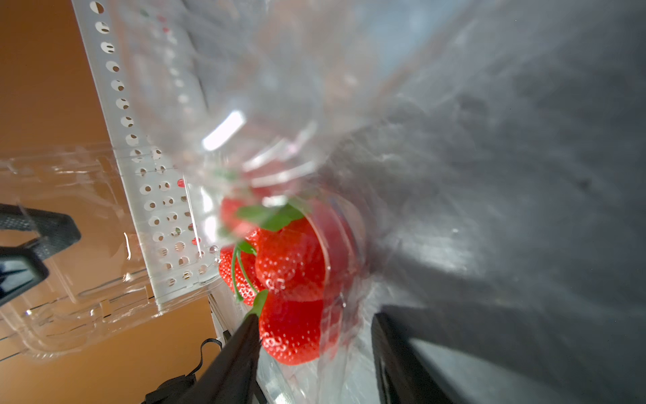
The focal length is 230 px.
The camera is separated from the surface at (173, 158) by 22.7 centimeters.
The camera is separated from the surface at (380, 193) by 7.9 centimeters.
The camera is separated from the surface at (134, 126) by 20.9 centimeters.
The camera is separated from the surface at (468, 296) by 6.3 centimeters.
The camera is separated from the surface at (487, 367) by 6.3 centimeters.
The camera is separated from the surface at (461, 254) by 6.2 centimeters.
